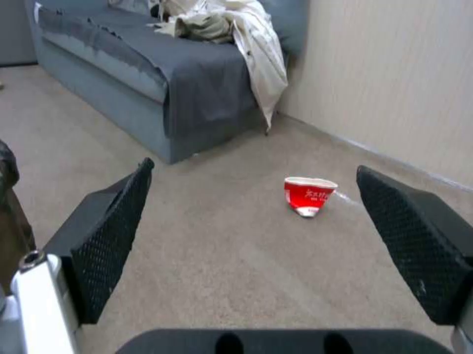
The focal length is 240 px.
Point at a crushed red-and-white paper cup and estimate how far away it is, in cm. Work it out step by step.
Position in the image: (310, 194)
Edge pixels: (284, 195), (328, 199)
Size in pixels = sqrt((328 - 284)^2 + (199 - 195)^2) = 44 px
Real size: about 13.2 cm
Distance from the camera = focal length * real size / size in pixels = 240 * 13.2 / 44 = 72.0 cm
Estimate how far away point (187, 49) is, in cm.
84.0
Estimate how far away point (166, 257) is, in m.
0.566
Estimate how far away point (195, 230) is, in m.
0.642
